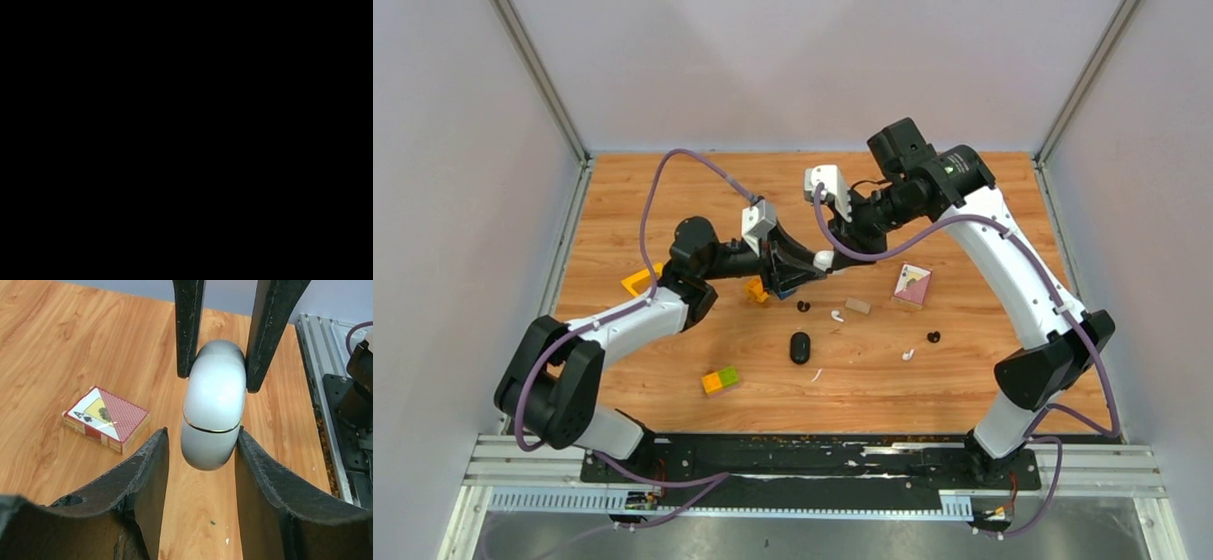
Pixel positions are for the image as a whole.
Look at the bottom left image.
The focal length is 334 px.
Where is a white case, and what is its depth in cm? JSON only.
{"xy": [212, 411], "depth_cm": 11.3}
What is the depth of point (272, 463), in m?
0.107
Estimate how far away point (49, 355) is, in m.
0.526
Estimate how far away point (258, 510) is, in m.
0.084
